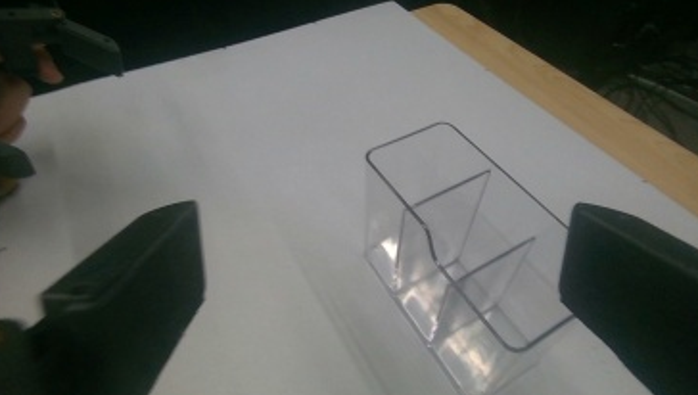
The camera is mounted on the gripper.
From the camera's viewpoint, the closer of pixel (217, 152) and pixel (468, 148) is pixel (468, 148).
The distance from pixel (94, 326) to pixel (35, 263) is 32.6 cm.
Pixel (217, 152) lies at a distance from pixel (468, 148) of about 24.1 cm.
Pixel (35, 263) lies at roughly 30.8 cm from the camera.
